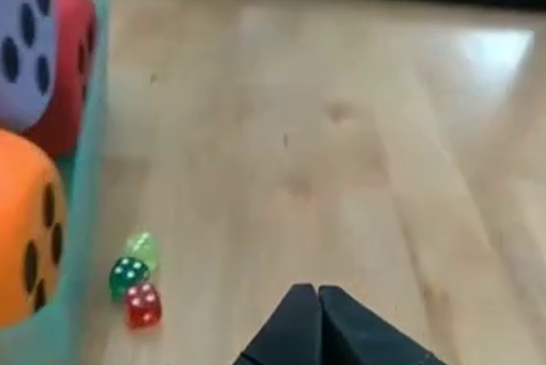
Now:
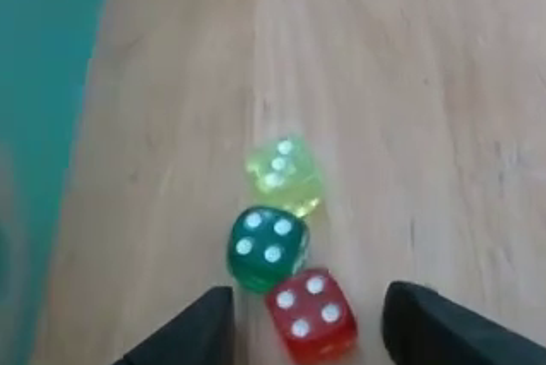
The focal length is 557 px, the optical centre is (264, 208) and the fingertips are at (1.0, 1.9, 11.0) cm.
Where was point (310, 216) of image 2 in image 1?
[151, 268]
